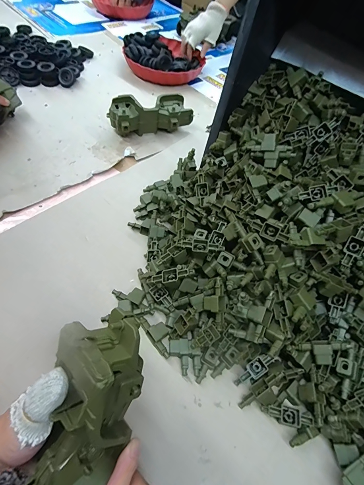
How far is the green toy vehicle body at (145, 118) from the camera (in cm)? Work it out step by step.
Edge pixels: (107, 116), (193, 114)
Actual span ≈ 19.8 cm
Apparent span = √((193 − 107)² + (116 − 114)²) = 86 px
Focal length ≈ 280 px
Distance = focal length × actual span / apparent span = 280 × 19.8 / 86 = 64.5 cm
